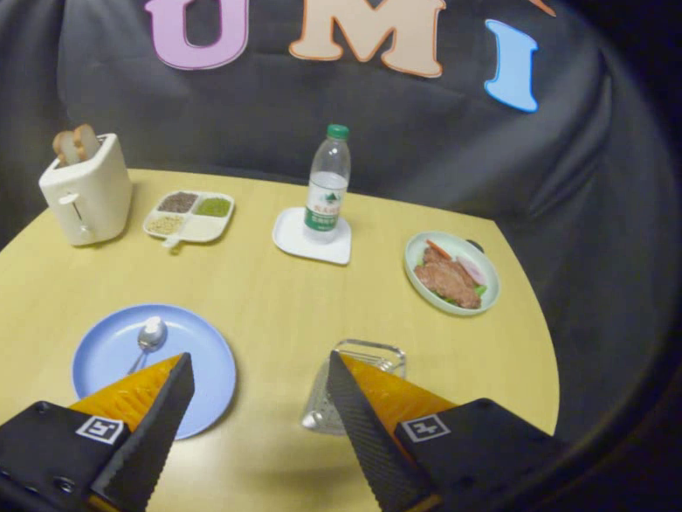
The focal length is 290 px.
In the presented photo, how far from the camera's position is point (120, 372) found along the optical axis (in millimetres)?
249

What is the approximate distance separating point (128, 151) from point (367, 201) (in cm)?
71.1

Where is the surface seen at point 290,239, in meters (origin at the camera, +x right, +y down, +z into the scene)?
(-0.091, -0.034, 0.514)

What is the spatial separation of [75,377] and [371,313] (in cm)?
42.7

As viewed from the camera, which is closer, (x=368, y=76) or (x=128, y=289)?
(x=128, y=289)

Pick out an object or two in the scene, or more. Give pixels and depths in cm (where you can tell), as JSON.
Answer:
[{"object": "wire holder", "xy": [363, 358]}, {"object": "blue plate", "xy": [210, 358], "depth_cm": 30.5}, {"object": "bench", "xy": [263, 306], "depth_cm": 39.8}]

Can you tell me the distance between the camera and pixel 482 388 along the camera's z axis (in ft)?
1.166

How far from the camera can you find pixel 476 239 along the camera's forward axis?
2.110 ft

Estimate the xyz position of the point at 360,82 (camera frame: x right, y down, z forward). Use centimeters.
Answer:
(7.0, -43.4, 52.8)

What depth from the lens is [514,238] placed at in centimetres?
77.8

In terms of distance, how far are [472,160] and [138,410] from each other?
78.4 cm

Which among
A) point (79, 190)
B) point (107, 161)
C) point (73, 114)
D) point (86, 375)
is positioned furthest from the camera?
point (73, 114)

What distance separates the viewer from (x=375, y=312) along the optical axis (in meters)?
0.432

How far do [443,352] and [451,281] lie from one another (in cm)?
13.6

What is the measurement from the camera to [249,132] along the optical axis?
61.5cm

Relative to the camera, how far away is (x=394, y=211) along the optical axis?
2.163 ft

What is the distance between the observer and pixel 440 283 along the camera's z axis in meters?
0.464

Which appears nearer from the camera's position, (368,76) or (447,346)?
(447,346)
